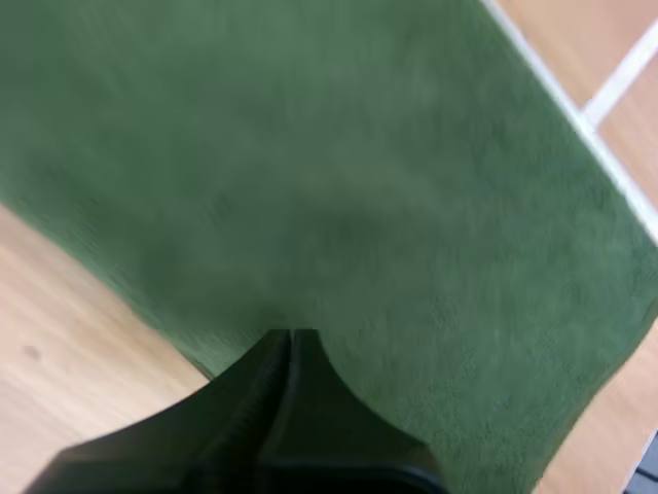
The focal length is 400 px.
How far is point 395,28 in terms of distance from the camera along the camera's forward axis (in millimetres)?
166

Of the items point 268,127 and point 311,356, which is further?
point 268,127

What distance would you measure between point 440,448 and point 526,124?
150 mm

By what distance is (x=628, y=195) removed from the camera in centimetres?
21.5

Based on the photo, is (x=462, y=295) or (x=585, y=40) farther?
(x=585, y=40)

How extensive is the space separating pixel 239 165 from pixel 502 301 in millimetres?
127

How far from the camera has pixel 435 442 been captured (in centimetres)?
16.5

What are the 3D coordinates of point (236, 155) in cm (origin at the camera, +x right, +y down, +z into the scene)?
(-3.6, -3.2, 14.5)

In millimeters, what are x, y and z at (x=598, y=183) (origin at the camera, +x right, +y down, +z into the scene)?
(131, -31, 198)

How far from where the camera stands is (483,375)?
0.174 metres

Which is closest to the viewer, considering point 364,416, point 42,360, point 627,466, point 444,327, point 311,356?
point 364,416

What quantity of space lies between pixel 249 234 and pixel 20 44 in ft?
0.303

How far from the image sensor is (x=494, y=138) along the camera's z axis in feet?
0.588

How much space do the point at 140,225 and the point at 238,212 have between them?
0.033m

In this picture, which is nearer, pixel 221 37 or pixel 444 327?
pixel 221 37

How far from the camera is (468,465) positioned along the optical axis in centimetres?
17.0

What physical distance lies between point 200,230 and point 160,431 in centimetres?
8.8

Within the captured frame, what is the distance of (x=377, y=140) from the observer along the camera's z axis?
16.2cm

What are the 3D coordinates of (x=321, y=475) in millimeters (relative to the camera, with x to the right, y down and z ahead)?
(-2, 27, 47)

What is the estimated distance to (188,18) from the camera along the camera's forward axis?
0.461 ft

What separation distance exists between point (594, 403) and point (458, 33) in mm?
194

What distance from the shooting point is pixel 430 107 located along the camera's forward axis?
0.557ft

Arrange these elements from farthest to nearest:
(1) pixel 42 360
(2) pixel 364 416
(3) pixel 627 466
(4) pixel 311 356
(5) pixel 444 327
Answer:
(3) pixel 627 466 > (5) pixel 444 327 > (1) pixel 42 360 > (4) pixel 311 356 > (2) pixel 364 416
